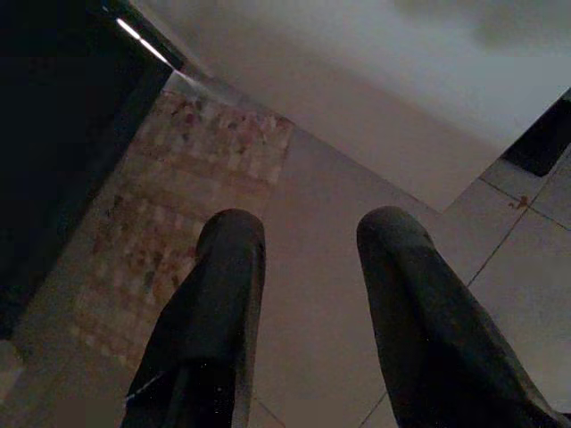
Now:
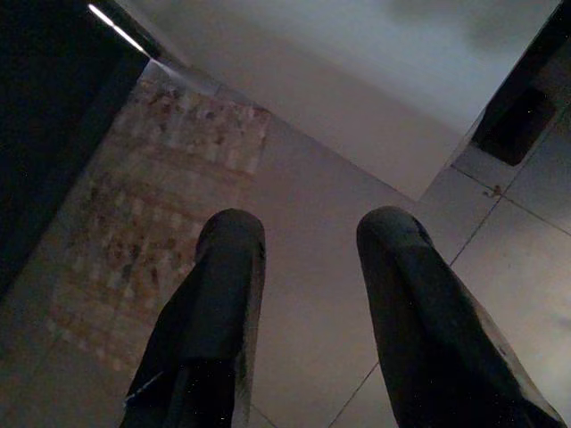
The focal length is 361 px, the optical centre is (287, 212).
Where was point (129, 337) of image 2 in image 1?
hidden
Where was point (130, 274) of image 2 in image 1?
[152, 281]
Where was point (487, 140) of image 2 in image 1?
[513, 150]
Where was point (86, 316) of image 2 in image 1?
[108, 323]
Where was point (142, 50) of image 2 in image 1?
[166, 62]
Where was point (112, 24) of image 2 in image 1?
[139, 38]
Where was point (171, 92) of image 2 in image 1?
[194, 102]
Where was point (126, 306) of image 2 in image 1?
[147, 312]
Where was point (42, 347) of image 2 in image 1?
[65, 352]
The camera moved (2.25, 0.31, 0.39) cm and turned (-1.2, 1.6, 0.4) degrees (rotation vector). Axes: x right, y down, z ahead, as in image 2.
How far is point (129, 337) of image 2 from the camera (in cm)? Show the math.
Match in image 1: hidden, so can't triangulate
Depth ≈ 74.6 cm
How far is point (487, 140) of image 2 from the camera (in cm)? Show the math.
Match in image 1: (513, 150)
Lens distortion: small
Without the rotation = (513, 150) rotated by (1.2, -1.6, -0.4) degrees = (500, 142)
Disparity in x = 500 − 487 = 13 px
Pixels from centre = 500 − 287 = 213 px
Depth = (focal length × move right − pixels from centre × move ahead) / disparity = (361 × 2.25 − 213 × 0.39) / 13 = (812.25 − 83.07) / 13 = 729.18 / 13 = 56.1 cm
